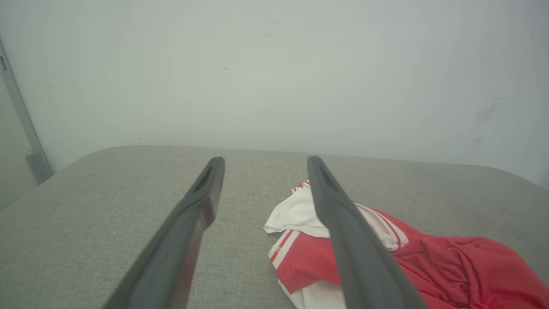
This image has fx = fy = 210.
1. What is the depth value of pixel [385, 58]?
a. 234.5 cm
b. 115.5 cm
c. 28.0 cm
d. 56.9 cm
d
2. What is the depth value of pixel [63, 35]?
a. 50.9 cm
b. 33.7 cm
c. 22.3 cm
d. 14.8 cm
a
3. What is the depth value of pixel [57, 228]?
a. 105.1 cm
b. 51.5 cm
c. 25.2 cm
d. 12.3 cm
c
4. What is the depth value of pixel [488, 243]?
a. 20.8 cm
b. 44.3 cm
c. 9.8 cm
a
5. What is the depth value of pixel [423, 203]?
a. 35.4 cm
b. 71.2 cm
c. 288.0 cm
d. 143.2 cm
a
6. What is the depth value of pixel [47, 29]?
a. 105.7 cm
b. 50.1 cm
b
